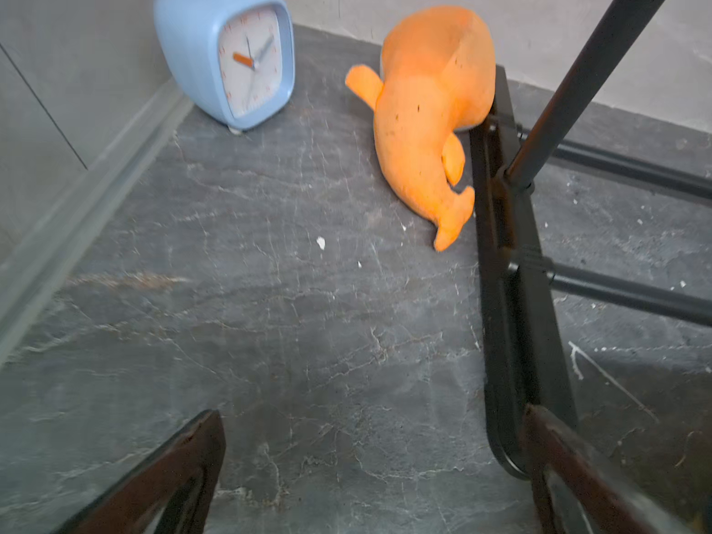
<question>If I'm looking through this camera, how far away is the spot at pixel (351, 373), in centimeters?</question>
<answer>about 18.8 centimeters</answer>
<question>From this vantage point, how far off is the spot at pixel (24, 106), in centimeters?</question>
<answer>about 23.6 centimeters</answer>
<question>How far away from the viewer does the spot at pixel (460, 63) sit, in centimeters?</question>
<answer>about 25.0 centimeters</answer>
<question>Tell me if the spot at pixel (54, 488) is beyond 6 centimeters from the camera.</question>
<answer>yes</answer>
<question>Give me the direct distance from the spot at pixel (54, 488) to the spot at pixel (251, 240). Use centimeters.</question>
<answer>about 14.8 centimeters</answer>
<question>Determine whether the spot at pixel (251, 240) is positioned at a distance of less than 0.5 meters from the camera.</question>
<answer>yes</answer>
